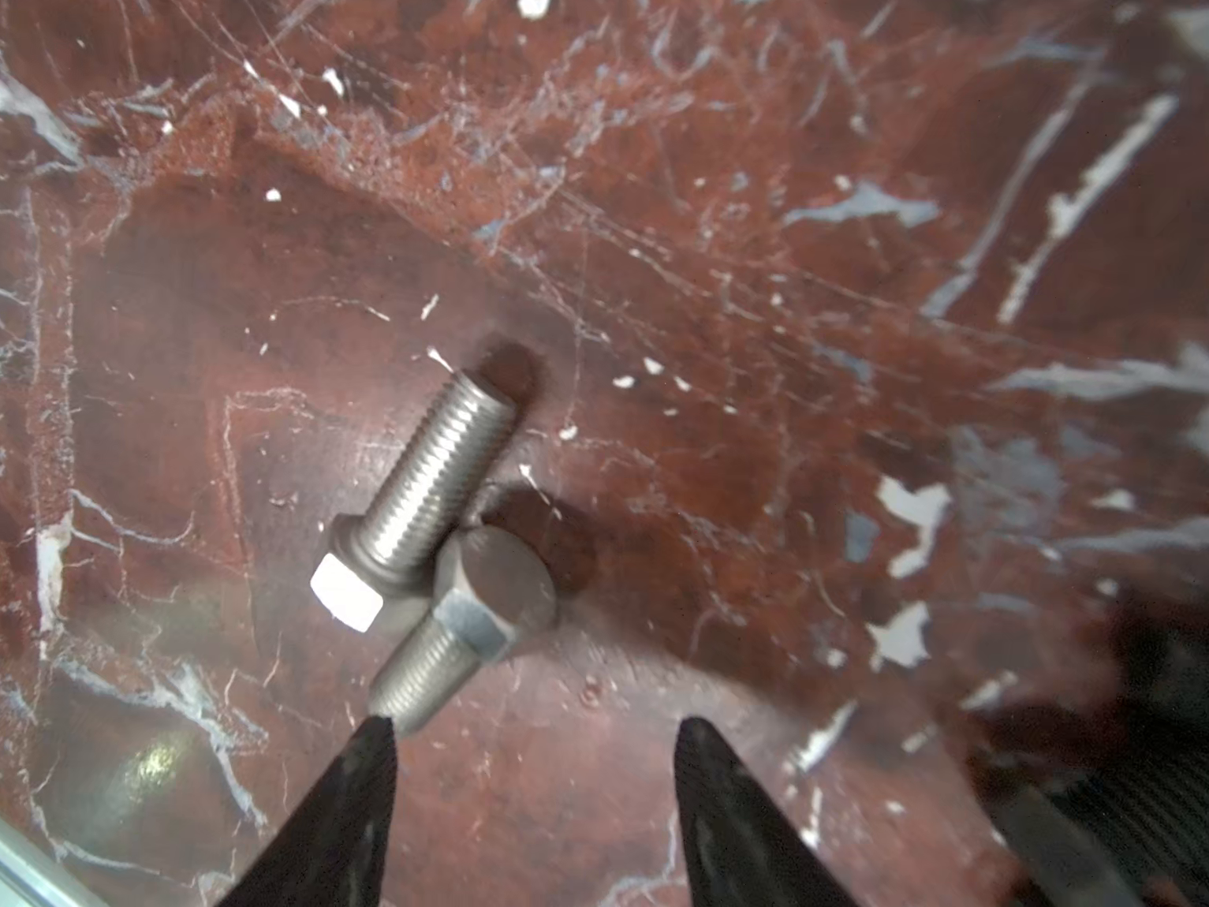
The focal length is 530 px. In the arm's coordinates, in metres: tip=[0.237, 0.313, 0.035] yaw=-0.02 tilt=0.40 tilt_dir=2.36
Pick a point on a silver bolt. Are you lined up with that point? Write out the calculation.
Silver bolt: at (475, 609)
Spot straight below the gripper: (567, 657)
Error right in the image ≈ -0.011 m
Error up in the image ≈ 0.022 m
Image right, in the arm's axes = (cos(yaw), sin(yaw)) = (cos(-0.02), sin(-0.02)) = (1.000, -0.020)
Image up, in the arm's axes = (-sin(yaw), cos(yaw)) = (0.020, 1.000)
Move = error right · image right + error up · image up = -0.011 · (1.000, -0.020) + 0.022 · (0.020, 1.000) = (-0.011, 0.022) m
Goal = tip + move = (0.237, 0.313) + (-0.011, 0.022) = (0.226, 0.335) m
Length of the move = √((-0.011)² + 0.022²) = 0.025 m
Lined up (within 0.02 m)? 0.025 ≥ 0.02, so no
